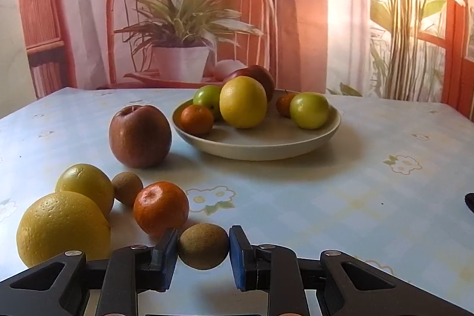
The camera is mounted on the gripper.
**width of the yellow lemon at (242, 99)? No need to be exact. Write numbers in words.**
Two inches.

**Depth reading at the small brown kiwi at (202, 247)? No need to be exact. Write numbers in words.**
Five inches.

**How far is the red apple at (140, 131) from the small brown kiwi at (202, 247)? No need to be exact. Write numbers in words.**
Seven inches.

